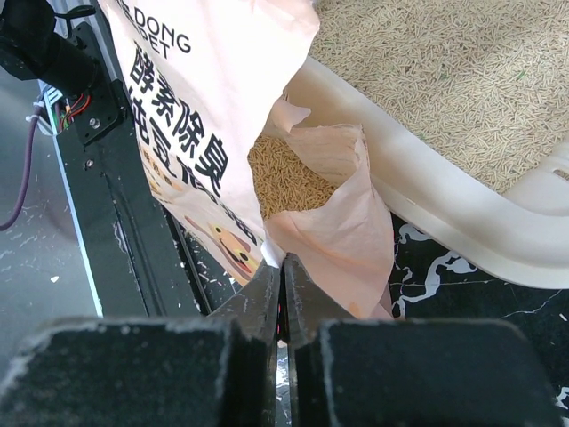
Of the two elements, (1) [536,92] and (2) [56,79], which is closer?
(1) [536,92]

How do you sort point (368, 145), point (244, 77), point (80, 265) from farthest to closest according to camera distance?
1. point (80, 265)
2. point (368, 145)
3. point (244, 77)

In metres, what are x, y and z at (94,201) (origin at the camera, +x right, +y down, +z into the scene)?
(-0.248, -0.020, 0.443)

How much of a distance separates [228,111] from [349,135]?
76 mm

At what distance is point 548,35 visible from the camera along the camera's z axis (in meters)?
0.291

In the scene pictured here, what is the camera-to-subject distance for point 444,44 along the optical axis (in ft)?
1.021

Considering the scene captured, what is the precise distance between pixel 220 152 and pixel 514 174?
26.5cm

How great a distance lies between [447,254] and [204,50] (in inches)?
10.37

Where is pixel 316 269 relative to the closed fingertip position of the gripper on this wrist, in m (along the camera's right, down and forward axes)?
(0.014, 0.003, 0.001)

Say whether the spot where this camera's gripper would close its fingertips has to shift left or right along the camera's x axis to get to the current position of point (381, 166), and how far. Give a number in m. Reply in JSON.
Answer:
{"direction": "right", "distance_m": 0.062}

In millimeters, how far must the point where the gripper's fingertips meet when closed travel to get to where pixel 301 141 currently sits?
70

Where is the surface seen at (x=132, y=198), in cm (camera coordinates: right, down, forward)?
(-19.0, -2.3, 42.5)

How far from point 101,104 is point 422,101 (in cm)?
40.7

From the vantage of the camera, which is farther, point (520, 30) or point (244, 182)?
point (520, 30)

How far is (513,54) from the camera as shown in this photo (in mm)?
295

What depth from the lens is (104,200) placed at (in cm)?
43.8

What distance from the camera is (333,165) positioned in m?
0.191

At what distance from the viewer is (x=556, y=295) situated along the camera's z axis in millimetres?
268

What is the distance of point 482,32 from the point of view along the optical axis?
304 millimetres

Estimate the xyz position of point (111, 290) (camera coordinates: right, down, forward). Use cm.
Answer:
(-20.7, 8.6, 40.5)

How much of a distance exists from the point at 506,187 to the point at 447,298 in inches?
4.13

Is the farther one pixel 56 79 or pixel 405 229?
pixel 56 79

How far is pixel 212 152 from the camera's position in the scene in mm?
132

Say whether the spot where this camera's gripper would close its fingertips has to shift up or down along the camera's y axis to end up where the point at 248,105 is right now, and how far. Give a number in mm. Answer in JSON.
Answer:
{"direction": "up", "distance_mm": 55}

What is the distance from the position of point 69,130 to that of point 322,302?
527mm

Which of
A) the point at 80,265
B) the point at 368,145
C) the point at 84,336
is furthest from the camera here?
the point at 80,265

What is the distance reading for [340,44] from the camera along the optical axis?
35.9 cm
